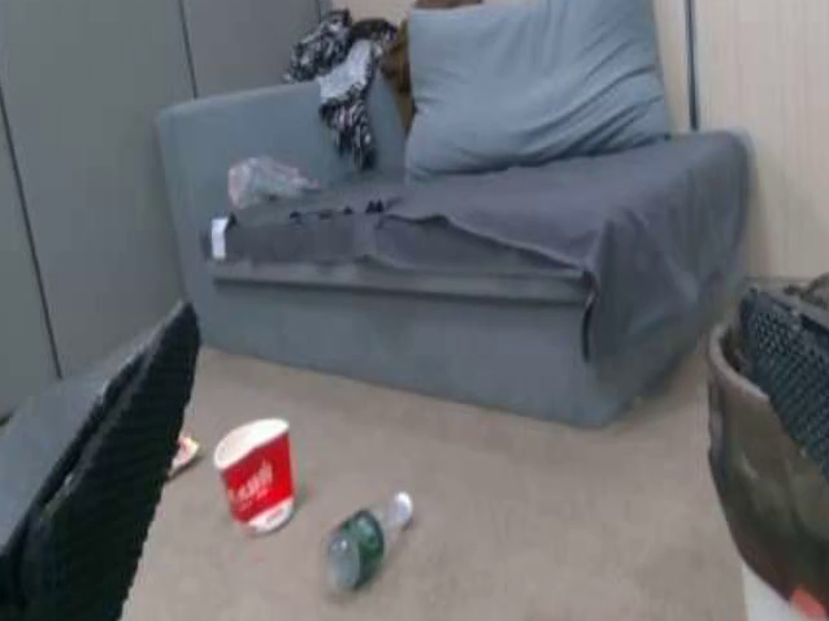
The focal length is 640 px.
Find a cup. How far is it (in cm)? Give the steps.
Location: (256, 474)
Opposite edges: (223, 479), (293, 473)
Size in pixels = √((293 − 223)² + (479 − 473)²) = 70 px
True size ≈ 10.0 cm
Depth = focal length × true size / size in pixels = 640 × 10.0 / 70 = 91.4 cm
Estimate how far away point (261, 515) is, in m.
0.904
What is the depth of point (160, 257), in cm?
185.0
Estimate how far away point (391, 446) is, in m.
1.093
